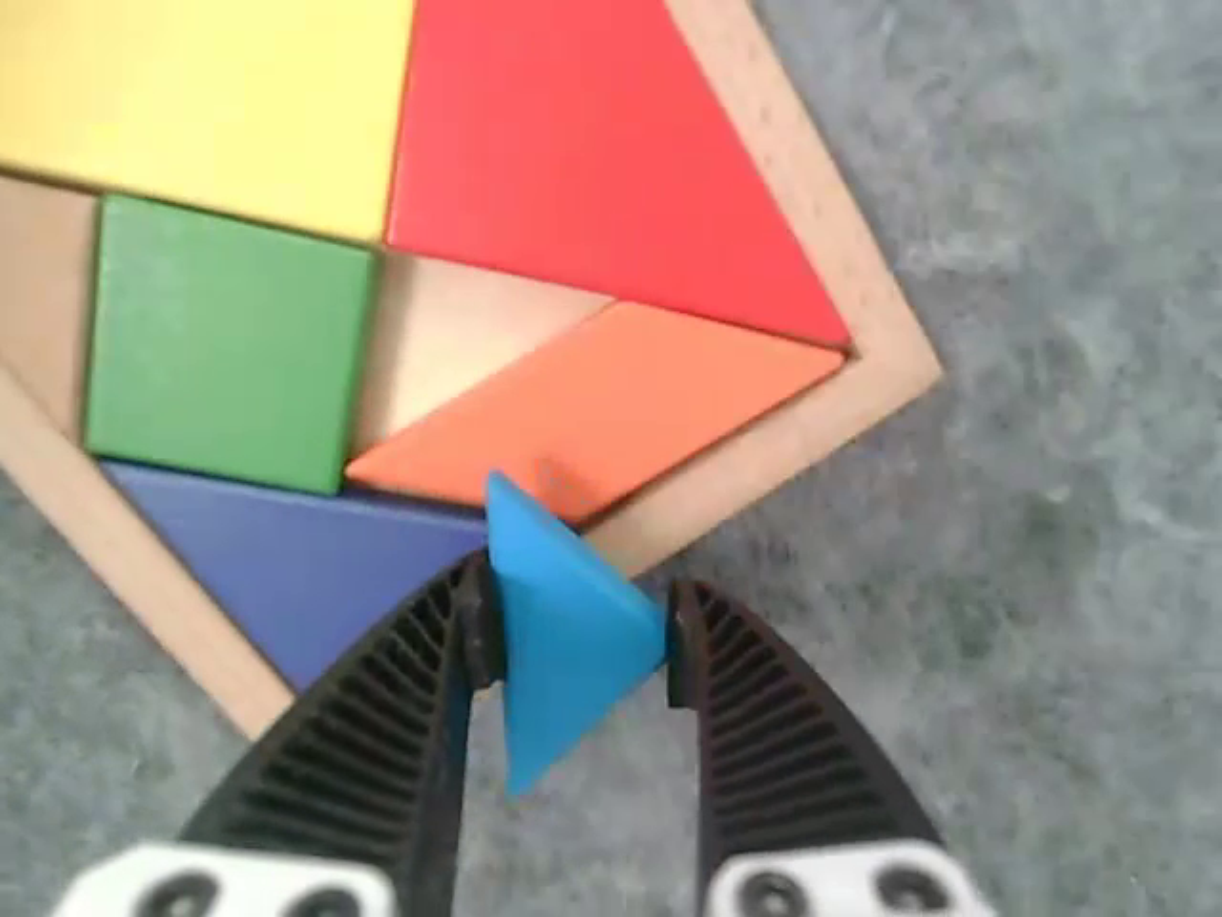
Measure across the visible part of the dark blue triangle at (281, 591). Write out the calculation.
Physical size: about 2.7 cm
Opposite edges: (272, 664), (294, 494)
Size in the image = sqrt((294 - 272)^2 + (664 - 494)^2) = 171 px
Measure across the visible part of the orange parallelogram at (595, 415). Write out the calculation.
Physical size: about 2.6 cm
Opposite edges: (549, 338), (638, 487)
Size in the image = sqrt((638 - 549)^2 + (487 - 338)^2) = 174 px
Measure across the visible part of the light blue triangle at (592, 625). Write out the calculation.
Physical size: about 2.3 cm
Opposite edges: (504, 633), (664, 620)
Size in the image = sqrt((664 - 504)^2 + (633 - 620)^2) = 161 px
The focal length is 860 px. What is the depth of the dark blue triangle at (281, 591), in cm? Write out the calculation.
Distance = focal length * physical size / size in the image = 860 * 2.7 / 171 = 13.6 cm
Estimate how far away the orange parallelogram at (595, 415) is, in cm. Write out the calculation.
Distance = focal length * physical size / size in the image = 860 * 2.6 / 174 = 12.9 cm
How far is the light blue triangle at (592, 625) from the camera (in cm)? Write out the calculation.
Distance = focal length * physical size / size in the image = 860 * 2.3 / 161 = 12.3 cm
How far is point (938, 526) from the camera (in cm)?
14.5
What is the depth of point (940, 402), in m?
0.140
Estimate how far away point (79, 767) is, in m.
0.141
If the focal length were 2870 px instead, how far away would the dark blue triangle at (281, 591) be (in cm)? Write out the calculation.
Distance = focal length * physical size / size in the image = 2870 * 2.7 / 171 = 45.3 cm
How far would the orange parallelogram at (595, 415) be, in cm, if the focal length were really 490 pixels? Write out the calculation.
Distance = focal length * physical size / size in the image = 490 * 2.6 / 174 = 7.3 cm
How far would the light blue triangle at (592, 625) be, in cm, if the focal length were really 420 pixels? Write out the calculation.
Distance = focal length * physical size / size in the image = 420 * 2.3 / 161 = 6.0 cm
